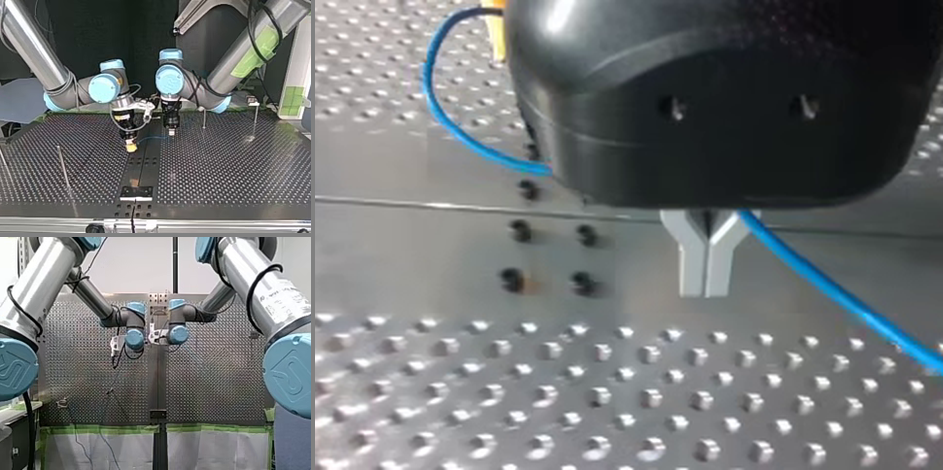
> Depth estimate for the surface at (423, 228), please.
[1] 28.3 centimeters
[2] 15.4 centimeters
[3] 8.3 centimeters
1
> So how far away from us is the surface at (608, 236) in this picture?
[1] 16.6 centimeters
[2] 9.6 centimeters
[3] 28.8 centimeters
3
> Please tell me the depth of the surface at (641, 334) as seen from the camera.
[1] 38.8 centimeters
[2] 16.0 centimeters
[3] 24.9 centimeters
[4] 10.3 centimeters
3
> Estimate the true distance between the surface at (567, 416) and the surface at (516, 427).
1.9 centimeters
> What's the distance to the surface at (569, 251) from the camera position?
[1] 13.3 centimeters
[2] 123.0 centimeters
[3] 58.6 centimeters
[4] 27.9 centimeters
4
> How much distance separates the camera from the surface at (567, 416)?
[1] 8.2 centimeters
[2] 22.0 centimeters
[3] 13.5 centimeters
2
